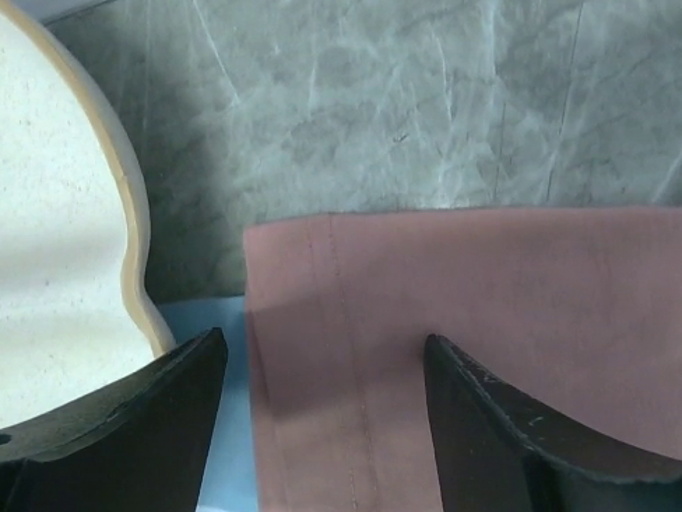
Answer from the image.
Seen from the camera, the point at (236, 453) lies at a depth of 170 mm.
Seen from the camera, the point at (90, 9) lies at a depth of 174 mm.
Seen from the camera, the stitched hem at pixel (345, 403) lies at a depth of 161 mm.
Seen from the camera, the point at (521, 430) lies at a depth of 82 mm.
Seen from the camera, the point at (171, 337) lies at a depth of 141 mm.
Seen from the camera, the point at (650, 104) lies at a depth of 131 mm.
